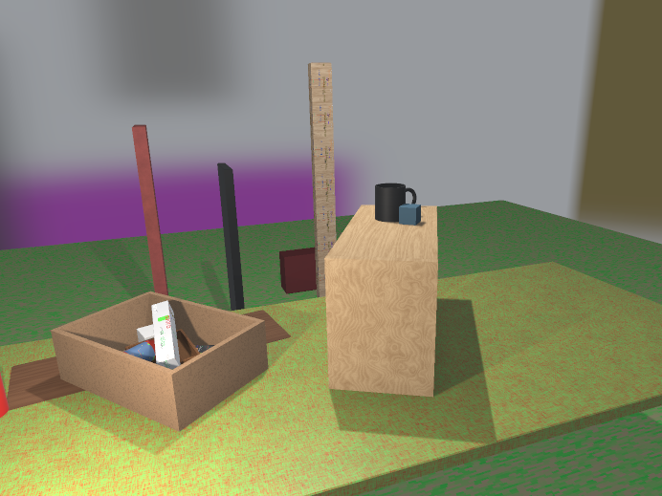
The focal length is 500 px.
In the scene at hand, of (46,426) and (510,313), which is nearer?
(46,426)

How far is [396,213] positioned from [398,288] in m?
0.33

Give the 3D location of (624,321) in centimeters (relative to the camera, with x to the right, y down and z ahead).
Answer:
(78.9, 19.9, 131.6)

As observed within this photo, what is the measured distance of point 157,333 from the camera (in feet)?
3.52

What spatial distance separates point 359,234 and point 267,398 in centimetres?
40.8

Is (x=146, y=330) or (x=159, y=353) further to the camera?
(x=146, y=330)

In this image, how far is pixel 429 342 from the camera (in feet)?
3.21

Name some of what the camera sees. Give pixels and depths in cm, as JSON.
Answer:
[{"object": "box", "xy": [165, 335], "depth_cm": 106.6}, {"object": "cube", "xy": [409, 214], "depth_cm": 120.3}]

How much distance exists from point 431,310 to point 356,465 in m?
0.32

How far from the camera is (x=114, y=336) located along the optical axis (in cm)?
121.7

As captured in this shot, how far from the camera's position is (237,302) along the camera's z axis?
275.0 cm

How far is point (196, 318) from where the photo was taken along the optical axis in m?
1.21

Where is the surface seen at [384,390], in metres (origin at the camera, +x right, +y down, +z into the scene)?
(0.111, 0.296, 1.030)

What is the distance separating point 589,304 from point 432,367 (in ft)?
2.32

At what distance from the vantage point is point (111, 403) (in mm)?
1030

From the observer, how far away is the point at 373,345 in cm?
100.5

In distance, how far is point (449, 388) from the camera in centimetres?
103.9
